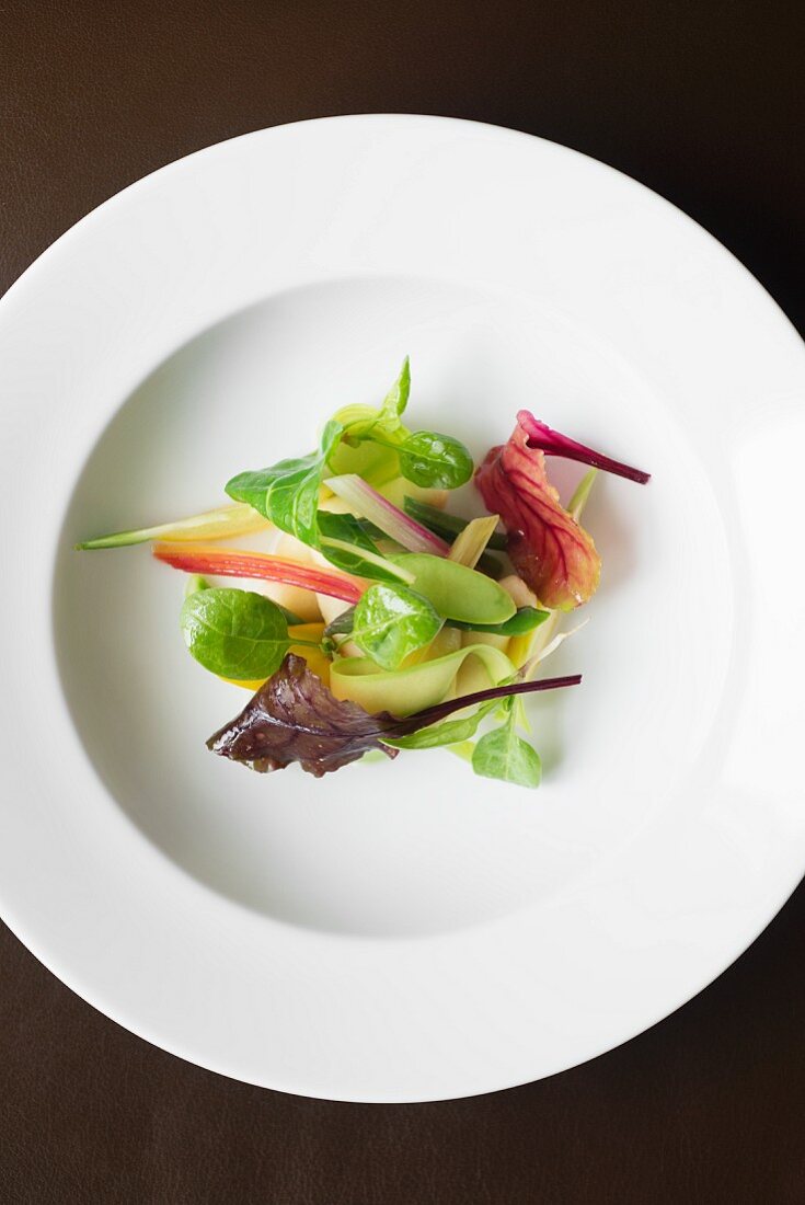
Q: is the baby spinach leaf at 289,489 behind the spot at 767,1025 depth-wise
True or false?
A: false
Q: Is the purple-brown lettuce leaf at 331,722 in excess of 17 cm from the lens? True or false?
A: true
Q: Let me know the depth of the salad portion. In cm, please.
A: approximately 38.0 cm
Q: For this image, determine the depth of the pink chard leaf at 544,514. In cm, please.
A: approximately 40.3 cm
